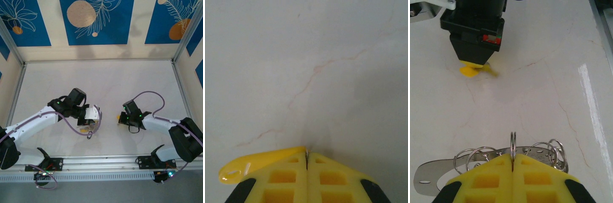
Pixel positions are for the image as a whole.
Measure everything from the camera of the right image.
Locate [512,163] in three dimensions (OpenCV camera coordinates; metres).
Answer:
(0.000, 0.029, 0.078)

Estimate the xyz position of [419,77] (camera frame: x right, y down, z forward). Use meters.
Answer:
(-0.166, -0.044, 0.297)

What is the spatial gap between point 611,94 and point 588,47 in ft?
0.271

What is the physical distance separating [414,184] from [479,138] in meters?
0.118

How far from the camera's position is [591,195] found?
213 millimetres

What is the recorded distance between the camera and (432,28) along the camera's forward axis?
32.3 centimetres

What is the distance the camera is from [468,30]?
6.85 inches

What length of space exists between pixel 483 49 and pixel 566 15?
0.174 meters

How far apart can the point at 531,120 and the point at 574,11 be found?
206 millimetres

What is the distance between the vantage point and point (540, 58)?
273 millimetres

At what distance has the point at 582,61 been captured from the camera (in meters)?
0.262

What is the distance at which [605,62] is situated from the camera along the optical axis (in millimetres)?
256

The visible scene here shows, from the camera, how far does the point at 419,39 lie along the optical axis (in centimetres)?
32.0

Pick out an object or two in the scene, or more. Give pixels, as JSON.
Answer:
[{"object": "keyring", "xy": [542, 149]}]

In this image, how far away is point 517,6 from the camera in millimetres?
306

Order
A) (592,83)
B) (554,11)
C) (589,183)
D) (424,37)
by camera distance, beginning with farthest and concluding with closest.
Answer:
(424,37)
(554,11)
(592,83)
(589,183)

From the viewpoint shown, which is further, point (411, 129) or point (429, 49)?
point (429, 49)

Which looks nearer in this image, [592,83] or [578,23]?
[592,83]
